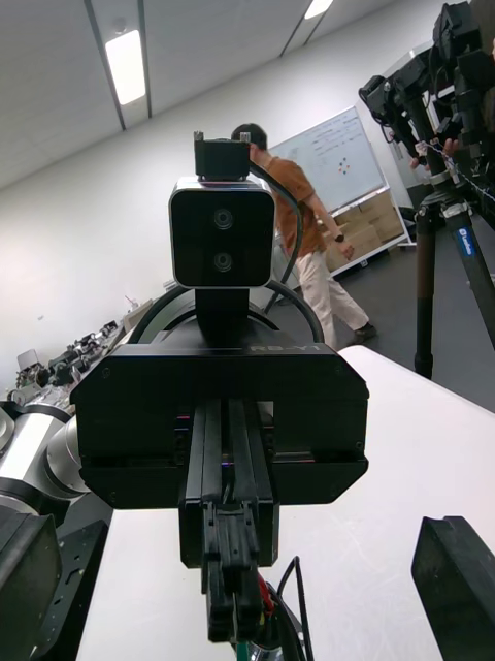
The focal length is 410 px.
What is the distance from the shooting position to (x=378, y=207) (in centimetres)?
475.8

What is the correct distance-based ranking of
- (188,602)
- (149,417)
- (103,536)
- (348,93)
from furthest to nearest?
(348,93), (103,536), (188,602), (149,417)

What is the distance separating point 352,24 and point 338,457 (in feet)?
19.81

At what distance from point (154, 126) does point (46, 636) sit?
479.7cm

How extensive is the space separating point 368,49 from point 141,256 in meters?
3.69

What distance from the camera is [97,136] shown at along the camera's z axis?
4591mm

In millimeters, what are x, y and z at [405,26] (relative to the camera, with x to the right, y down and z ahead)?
(1972, -3672, 4822)

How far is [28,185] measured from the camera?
15.313 feet

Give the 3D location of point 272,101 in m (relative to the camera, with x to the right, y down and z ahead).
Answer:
(0.368, -2.732, 4.785)

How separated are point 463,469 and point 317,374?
51.7 centimetres

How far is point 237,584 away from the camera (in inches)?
2.97

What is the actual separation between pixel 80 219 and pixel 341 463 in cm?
515.2

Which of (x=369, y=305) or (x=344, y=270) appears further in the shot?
(x=344, y=270)

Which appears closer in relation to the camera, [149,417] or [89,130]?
[149,417]

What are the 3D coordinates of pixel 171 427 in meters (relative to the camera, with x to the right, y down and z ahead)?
(-0.028, 0.037, 0.159)

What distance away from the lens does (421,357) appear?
1143 mm

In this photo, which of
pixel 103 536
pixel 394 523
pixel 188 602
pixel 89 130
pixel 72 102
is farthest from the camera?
pixel 89 130

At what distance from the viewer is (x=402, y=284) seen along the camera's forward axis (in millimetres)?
3753

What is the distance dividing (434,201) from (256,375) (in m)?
0.89

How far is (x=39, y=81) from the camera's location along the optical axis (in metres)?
3.30

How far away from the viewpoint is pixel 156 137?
15.509ft

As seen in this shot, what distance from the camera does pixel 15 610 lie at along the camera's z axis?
79mm

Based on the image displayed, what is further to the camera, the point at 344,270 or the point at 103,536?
the point at 344,270
